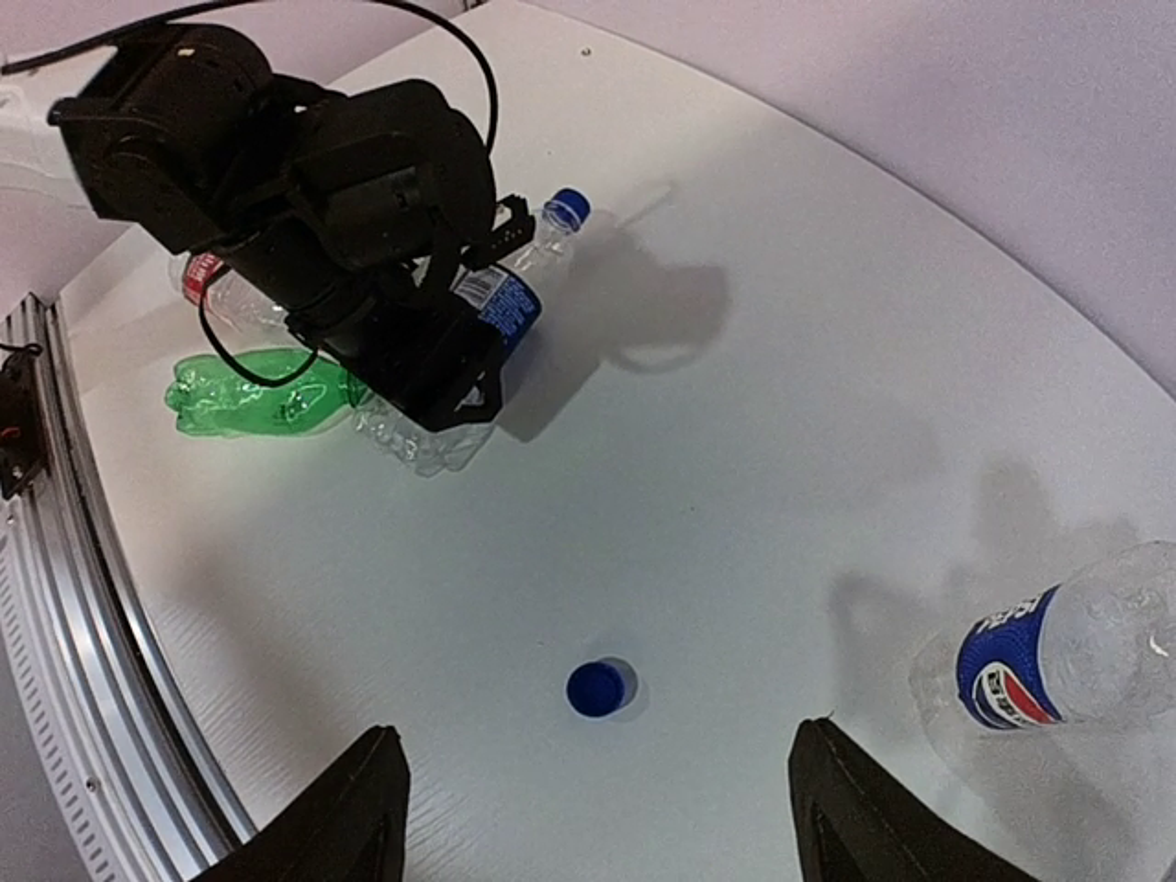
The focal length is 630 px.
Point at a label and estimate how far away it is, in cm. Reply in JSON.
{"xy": [998, 666], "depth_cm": 20.8}
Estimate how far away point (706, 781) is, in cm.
29.7
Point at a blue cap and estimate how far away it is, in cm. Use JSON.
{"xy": [598, 689], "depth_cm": 31.7}
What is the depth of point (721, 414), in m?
0.394
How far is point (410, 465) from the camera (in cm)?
39.8
